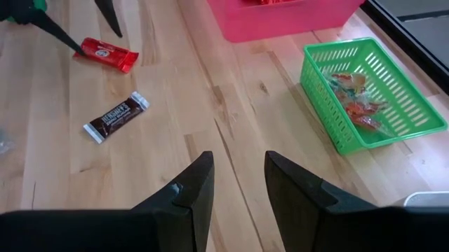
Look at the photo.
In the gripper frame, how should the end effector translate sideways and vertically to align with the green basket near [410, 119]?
right: 222 mm, down: 37 mm
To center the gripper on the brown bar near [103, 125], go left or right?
left
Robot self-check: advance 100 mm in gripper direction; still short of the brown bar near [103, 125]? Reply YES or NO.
YES
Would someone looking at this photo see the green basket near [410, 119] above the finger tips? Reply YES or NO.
YES
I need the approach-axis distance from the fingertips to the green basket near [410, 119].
170 mm
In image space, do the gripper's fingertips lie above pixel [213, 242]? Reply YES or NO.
YES
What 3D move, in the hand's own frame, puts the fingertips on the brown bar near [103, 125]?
left: 155 mm, down: 42 mm, forward: 161 mm
